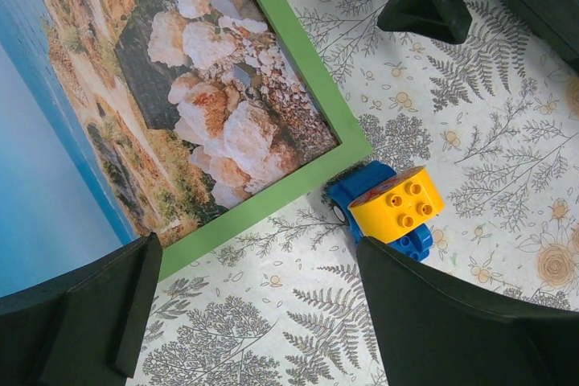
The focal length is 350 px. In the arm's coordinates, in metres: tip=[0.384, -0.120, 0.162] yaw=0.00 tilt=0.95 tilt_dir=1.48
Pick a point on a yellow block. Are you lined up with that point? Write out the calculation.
Yellow block: at (403, 203)
Spot straight below the gripper: (239, 231)
Offset right in the picture ≈ 0.109 m
Offset up in the picture ≈ 0.021 m
Picture right, in the arm's axes = (cos(yaw), sin(yaw)) = (cos(0.00), sin(0.00)) = (1.000, 0.000)
Picture up, in the arm's axes = (-sin(yaw), cos(yaw)) = (0.000, 1.000)
Move = offset right · picture right + offset up · picture up = 0.109 · (1.000, 0.000) + 0.021 · (0.000, 1.000) = (0.109, 0.021) m
New position = tip + move = (0.384, -0.120) + (0.109, 0.021) = (0.493, -0.099) m
Length of the move = √(0.109² + 0.021²) = 0.111 m
Lined up (within 0.02 m)? 0.111 ≥ 0.02, so no
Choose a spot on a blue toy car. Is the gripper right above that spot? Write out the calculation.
Blue toy car: at (412, 244)
Spot straight below the gripper: (239, 231)
Offset right in the picture ≈ 0.144 m
Offset up in the picture ≈ -0.011 m
Picture right, in the arm's axes = (cos(yaw), sin(yaw)) = (cos(0.00), sin(0.00)) = (1.000, 0.000)
Picture up, in the arm's axes = (-sin(yaw), cos(yaw)) = (0.000, 1.000)
Move = offset right · picture right + offset up · picture up = 0.144 · (1.000, 0.000) + (-0.011) · (0.000, 1.000) = (0.144, -0.011) m
New position = tip + move = (0.384, -0.120) + (0.144, -0.011) = (0.528, -0.131) m
Length of the move = √(0.144² + (-0.011)²) = 0.144 m
Lined up (within 0.02 m)? 0.144 ≥ 0.02, so no
